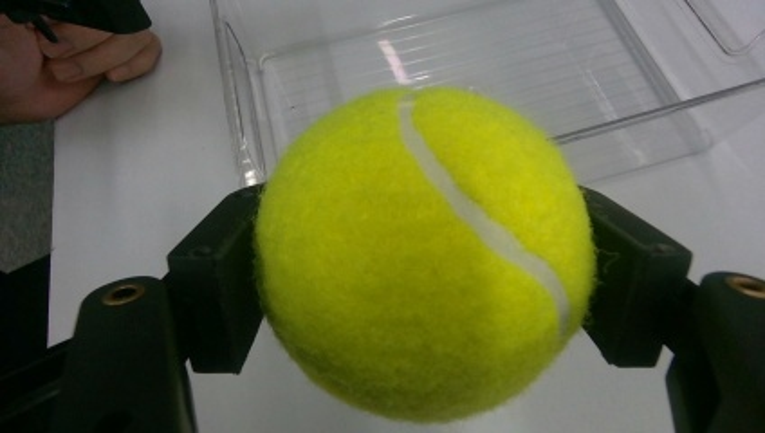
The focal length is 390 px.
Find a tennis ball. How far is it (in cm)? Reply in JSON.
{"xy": [426, 249], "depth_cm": 6.2}
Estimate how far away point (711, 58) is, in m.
0.254
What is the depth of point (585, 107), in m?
0.246
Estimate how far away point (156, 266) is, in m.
0.221
